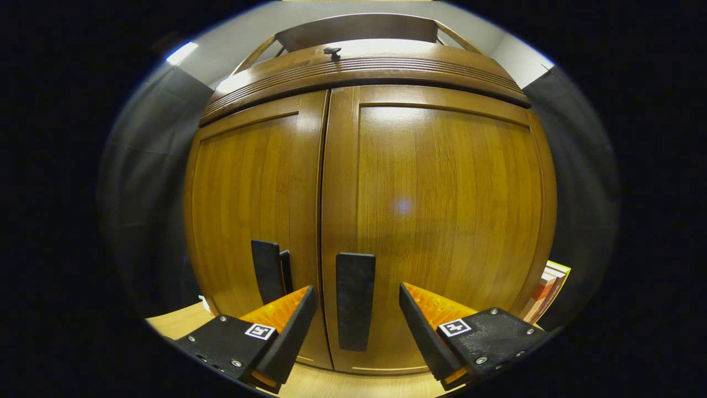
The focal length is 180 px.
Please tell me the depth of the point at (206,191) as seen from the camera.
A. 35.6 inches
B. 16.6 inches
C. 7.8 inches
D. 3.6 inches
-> C. 7.8 inches
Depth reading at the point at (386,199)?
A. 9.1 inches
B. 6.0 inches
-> B. 6.0 inches
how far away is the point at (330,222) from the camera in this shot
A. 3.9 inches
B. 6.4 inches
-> B. 6.4 inches
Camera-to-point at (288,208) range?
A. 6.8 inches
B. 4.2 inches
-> A. 6.8 inches
